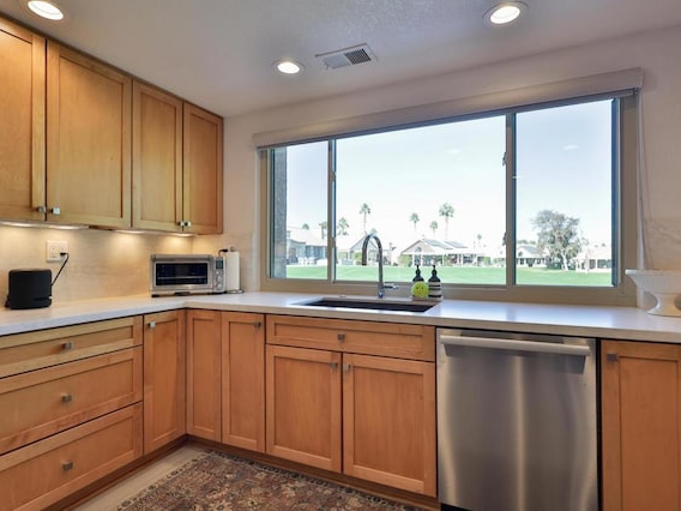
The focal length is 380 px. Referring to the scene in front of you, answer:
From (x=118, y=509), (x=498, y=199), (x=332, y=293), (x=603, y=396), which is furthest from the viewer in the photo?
(x=332, y=293)

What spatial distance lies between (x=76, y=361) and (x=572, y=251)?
2549 millimetres

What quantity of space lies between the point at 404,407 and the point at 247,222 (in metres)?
1.83

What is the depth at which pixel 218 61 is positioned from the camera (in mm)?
2131

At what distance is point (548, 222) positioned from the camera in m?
2.12

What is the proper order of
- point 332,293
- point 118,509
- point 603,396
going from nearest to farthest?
point 603,396 → point 118,509 → point 332,293

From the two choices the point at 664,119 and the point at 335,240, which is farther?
the point at 335,240

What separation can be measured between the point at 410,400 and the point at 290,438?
717mm

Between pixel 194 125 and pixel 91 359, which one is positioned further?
pixel 194 125

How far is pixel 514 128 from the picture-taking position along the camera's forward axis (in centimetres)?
219

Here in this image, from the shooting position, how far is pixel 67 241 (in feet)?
7.48

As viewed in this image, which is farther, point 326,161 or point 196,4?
point 326,161

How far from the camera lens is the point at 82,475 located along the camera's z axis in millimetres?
1750

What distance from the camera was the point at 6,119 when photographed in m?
1.76

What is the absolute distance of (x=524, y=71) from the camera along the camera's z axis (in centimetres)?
207

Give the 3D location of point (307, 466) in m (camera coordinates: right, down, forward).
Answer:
(-0.17, 1.12, 2.01)

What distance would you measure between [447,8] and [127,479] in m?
2.78

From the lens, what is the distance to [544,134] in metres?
2.12

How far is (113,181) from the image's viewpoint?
2217mm

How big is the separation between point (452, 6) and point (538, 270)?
1.43 meters

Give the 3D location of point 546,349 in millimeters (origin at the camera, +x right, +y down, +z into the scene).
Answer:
(794, 363, 1440)

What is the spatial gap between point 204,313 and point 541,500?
189 cm

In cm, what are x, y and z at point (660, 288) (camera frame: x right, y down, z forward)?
(136, 14, 158)
